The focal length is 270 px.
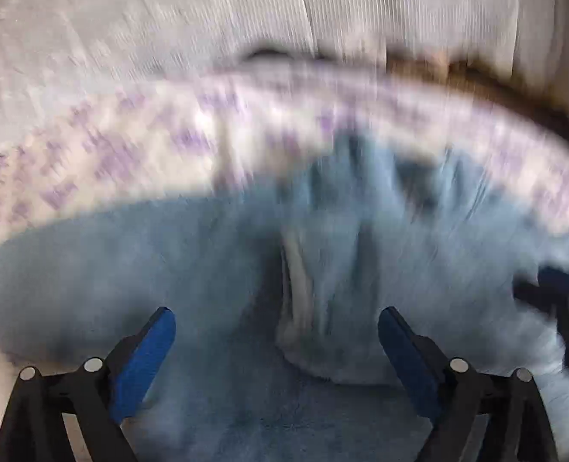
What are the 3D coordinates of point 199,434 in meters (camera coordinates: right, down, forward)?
(-0.038, 0.093, 0.090)

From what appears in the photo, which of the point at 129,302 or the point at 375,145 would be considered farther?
the point at 375,145

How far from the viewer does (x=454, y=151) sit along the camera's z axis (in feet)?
0.69

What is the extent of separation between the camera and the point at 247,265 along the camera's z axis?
0.15 meters

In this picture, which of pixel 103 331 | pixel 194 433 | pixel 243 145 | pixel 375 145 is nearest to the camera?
pixel 194 433

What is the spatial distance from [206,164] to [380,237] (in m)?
0.17

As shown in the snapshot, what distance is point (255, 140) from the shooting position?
0.887 ft

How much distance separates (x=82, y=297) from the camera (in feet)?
0.41

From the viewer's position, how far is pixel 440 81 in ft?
1.42

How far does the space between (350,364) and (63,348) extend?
0.530ft

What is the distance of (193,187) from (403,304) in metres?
0.18

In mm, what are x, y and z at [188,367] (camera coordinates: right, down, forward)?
(-47, 67, 111)

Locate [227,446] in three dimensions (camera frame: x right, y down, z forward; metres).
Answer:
(-0.025, 0.098, 0.088)

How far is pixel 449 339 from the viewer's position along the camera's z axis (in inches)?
4.19

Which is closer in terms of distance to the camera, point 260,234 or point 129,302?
point 129,302

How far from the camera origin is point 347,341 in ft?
0.39

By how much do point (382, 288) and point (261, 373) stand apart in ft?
0.24

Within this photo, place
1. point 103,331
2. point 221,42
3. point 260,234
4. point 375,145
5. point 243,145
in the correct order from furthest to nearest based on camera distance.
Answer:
point 221,42, point 243,145, point 375,145, point 260,234, point 103,331

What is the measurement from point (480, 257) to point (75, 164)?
1.359 ft

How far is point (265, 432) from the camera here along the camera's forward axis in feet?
0.31

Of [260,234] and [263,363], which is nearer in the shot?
[263,363]

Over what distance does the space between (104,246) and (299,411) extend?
0.521 feet

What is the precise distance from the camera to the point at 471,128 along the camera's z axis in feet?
0.90
